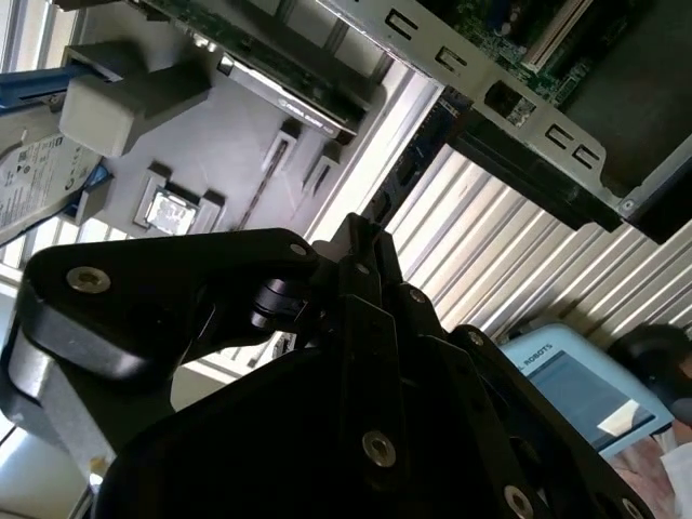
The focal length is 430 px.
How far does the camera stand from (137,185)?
348 millimetres

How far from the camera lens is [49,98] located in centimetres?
23.6

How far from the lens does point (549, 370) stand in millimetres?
409

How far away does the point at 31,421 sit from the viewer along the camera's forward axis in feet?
0.250

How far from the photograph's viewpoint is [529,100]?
0.162 metres

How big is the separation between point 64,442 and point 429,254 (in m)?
0.345

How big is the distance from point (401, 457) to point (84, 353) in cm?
5.1

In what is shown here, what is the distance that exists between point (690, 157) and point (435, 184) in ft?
0.632

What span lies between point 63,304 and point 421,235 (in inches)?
13.16

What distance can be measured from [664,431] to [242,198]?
673mm

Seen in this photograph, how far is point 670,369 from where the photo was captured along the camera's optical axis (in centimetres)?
41.5

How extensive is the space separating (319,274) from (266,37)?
0.253 m

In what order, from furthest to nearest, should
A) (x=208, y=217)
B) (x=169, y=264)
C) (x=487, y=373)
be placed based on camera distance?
(x=208, y=217)
(x=487, y=373)
(x=169, y=264)

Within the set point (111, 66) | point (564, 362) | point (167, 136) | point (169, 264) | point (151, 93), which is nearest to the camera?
point (169, 264)

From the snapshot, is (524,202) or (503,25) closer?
(503,25)

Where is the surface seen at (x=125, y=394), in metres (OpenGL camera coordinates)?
(-0.035, -0.021, -0.067)

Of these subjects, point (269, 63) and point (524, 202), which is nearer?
point (269, 63)

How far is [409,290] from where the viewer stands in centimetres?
12.5

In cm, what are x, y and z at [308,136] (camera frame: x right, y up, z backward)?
(-2.8, 9.5, -33.1)

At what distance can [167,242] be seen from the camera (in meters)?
0.088

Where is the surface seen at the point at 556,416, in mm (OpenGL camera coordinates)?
(48, -36, -97)

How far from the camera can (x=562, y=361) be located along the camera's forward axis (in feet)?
1.323

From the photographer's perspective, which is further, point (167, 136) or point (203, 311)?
point (167, 136)
